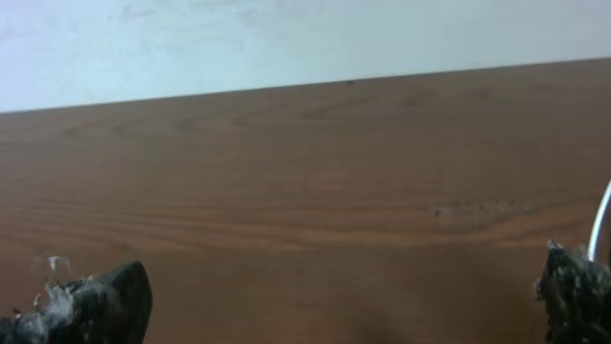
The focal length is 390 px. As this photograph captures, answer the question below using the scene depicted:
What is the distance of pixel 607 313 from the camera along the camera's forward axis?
6.9cm

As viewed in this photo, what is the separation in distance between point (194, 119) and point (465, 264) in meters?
0.437

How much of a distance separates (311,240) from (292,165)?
12.1 centimetres

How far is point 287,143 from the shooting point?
1.579ft

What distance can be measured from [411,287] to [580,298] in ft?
0.714

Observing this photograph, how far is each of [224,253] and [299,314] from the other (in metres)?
0.097

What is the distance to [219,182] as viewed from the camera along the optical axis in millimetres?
442

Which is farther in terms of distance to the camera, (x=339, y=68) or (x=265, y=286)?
(x=339, y=68)

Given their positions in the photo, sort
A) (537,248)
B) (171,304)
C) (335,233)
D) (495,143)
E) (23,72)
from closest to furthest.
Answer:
(537,248) < (171,304) < (335,233) < (495,143) < (23,72)

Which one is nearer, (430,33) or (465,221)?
(465,221)

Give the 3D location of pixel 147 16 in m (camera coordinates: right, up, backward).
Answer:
(-0.238, 0.235, -0.597)

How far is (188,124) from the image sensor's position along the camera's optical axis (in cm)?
57.7

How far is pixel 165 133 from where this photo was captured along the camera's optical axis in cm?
56.5

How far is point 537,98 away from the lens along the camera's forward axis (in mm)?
457

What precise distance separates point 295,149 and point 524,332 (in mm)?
300

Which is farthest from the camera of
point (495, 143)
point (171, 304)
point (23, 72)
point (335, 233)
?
point (23, 72)

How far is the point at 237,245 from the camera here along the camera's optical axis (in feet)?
1.169

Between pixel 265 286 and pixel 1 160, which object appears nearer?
pixel 265 286

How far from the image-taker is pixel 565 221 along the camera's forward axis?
30.3cm

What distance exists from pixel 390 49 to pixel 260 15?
192mm

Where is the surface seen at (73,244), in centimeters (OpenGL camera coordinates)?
(-22.6, -7.0, -40.2)

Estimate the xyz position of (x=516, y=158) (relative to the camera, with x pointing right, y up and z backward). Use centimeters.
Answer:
(21.1, 1.4, -37.8)

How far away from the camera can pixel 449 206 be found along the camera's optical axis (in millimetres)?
343
